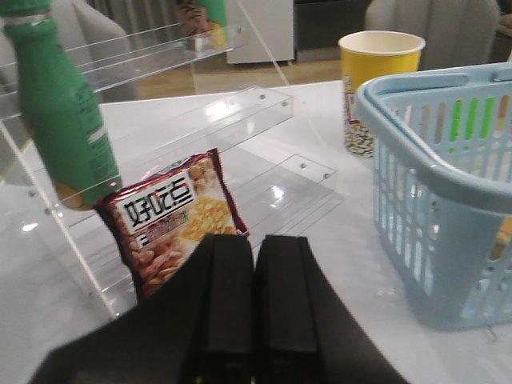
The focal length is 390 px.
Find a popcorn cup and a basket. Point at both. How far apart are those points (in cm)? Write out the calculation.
Popcorn cup: at (372, 54), depth ≈ 54.3 cm
Basket: at (440, 123), depth ≈ 45.7 cm
Gap across the image ≈ 11.9 cm
Depth gap = 54.3 − 45.7 = 8.6 cm
Total distance = √(gap across the image² + depth gap²) = √(11.9² + 8.6²) = 14.7 cm
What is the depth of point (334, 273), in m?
0.444
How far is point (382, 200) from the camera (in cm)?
43.7
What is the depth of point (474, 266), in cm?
31.4
